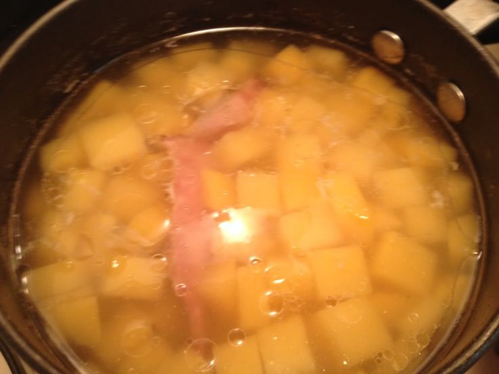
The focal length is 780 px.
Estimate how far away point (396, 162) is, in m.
0.352
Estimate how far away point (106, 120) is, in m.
0.361
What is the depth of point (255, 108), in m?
0.366
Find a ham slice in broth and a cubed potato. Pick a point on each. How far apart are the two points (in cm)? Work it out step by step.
Ham slice in broth: pixel (191, 197), depth ≈ 33.5 cm
Cubed potato: pixel (352, 328), depth ≈ 30.5 cm
Difference in the image plane ≈ 8.3 cm
Depth difference = 33.5 − 30.5 = 3.0 cm
Straight-line distance = √(difference in the image plane² + depth difference²) = √(8.3² + 3.0²) = 8.8 cm
